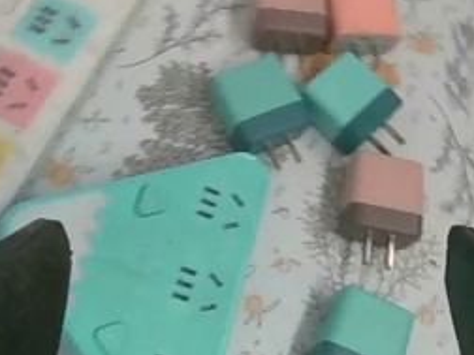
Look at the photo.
(1) With an aperture of 2 centimetres, is the gripper too narrow for the pink square plug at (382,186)?
Solution: yes
(2) Considering only horizontal position, should the pink square plug be moved right or left to be centred in the frame?
Solution: left
